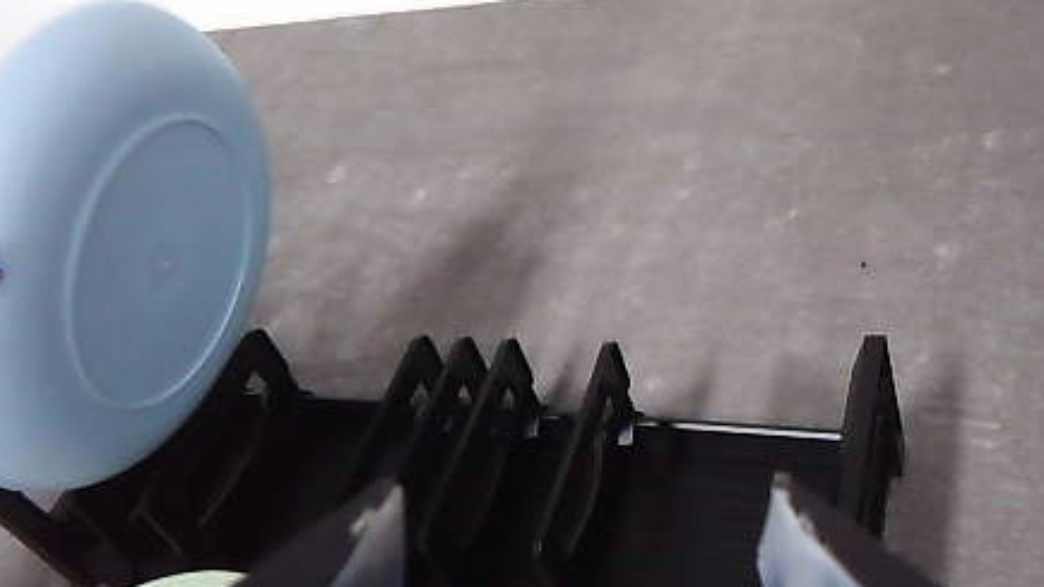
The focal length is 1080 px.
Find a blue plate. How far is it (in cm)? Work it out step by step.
Position in the image: (102, 270)
Edge pixels: (12, 490), (163, 13)
Apparent span = √((163 - 12)² + (490 - 13)²) = 500 px
Real span ≈ 18.6 cm
Distance from the camera = focal length × real span / apparent span = 1080 × 18.6 / 500 = 40.2 cm
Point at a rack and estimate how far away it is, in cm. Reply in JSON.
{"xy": [595, 530], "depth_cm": 46.9}
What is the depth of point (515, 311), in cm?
60.4
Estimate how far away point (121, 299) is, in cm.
41.6
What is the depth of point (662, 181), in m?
0.645
